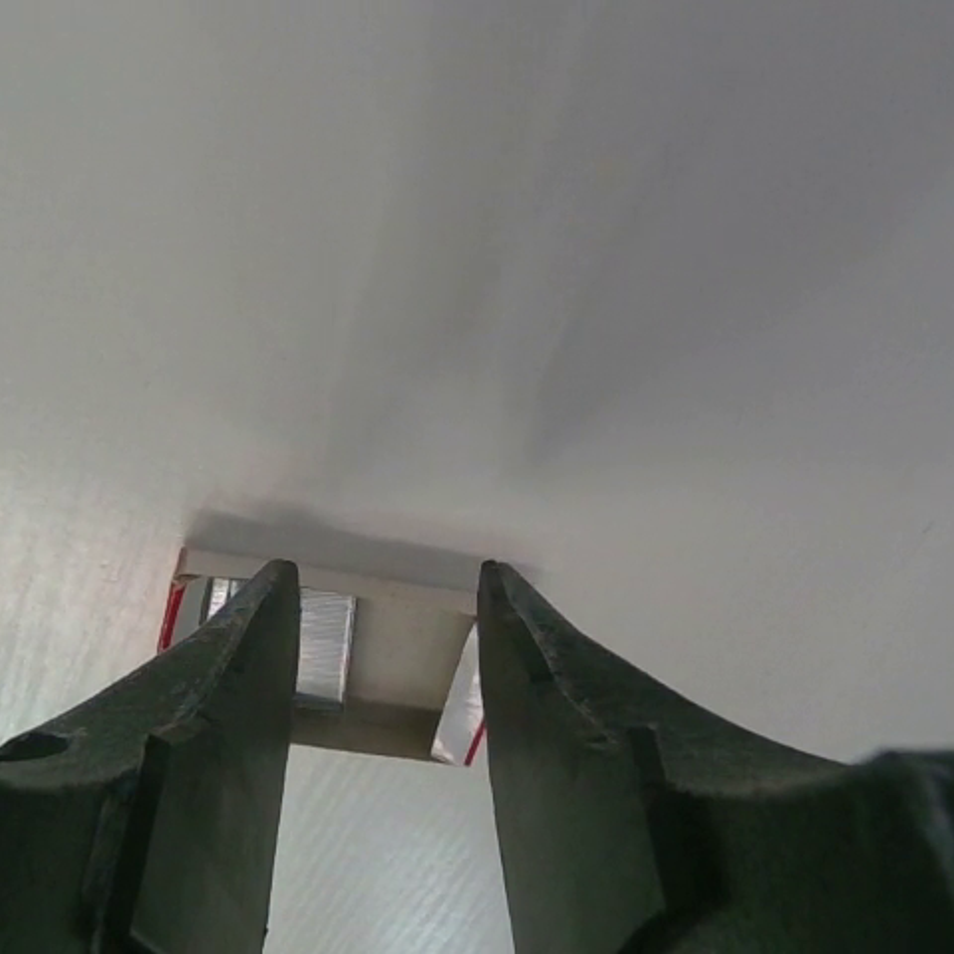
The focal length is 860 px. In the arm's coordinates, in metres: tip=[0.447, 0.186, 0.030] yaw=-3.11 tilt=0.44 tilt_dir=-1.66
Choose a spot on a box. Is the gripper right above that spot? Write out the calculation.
Box: at (400, 646)
Spot straight below the gripper: (380, 515)
Gap right in the picture ~ 0.004 m
Gap up in the picture ~ -0.031 m
Picture right, in the arm's axes = (cos(yaw), sin(yaw)) = (cos(-3.11), sin(-3.11)) = (-1.000, -0.032)
Picture up, in the arm's axes = (-sin(yaw), cos(yaw)) = (0.032, -1.000)
Move = gap right * picture right + gap up * picture up = 0.004 * (-1.000, -0.032) + (-0.031) * (0.032, -1.000) = (-0.005, 0.031) m
New position = tip + move = (0.447, 0.186) + (-0.005, 0.031) = (0.442, 0.217) m
Distance to move = sqrt((-0.005)**2 + 0.031**2) = 0.031 m
Lined up (within 0.02 m)? 0.031 >= 0.02, so no
